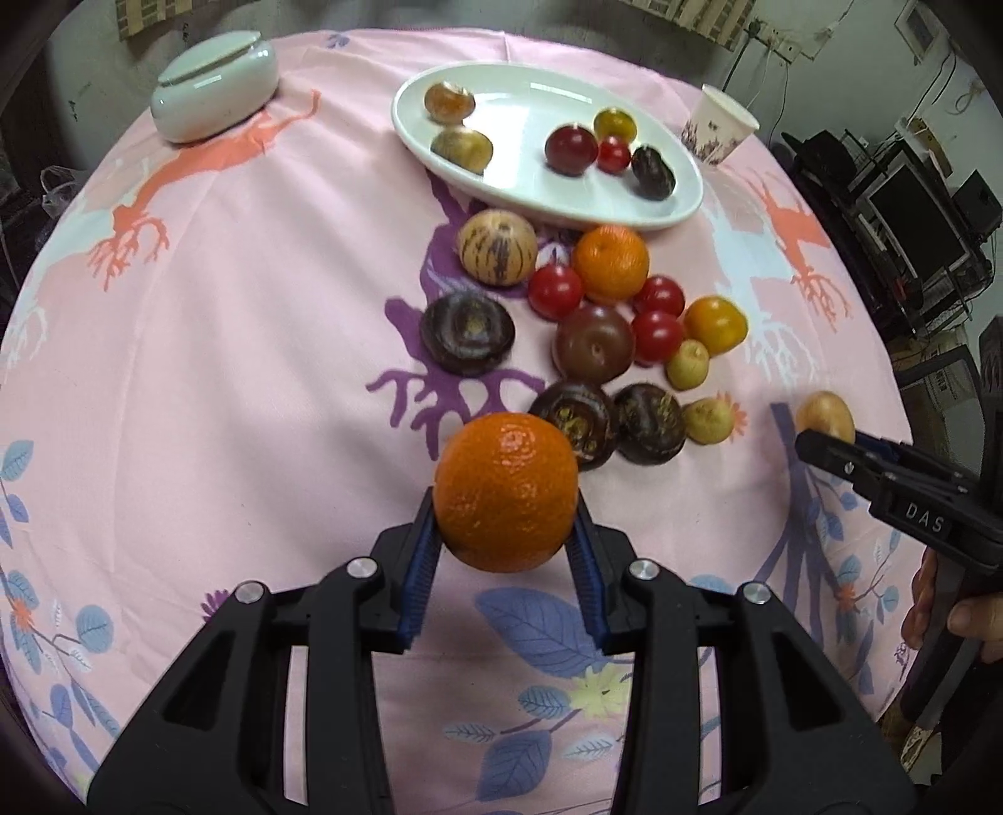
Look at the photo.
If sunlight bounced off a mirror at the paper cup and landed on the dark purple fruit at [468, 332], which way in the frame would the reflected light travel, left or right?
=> left
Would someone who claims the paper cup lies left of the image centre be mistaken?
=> yes
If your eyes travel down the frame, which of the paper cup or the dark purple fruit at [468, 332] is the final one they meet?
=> the dark purple fruit
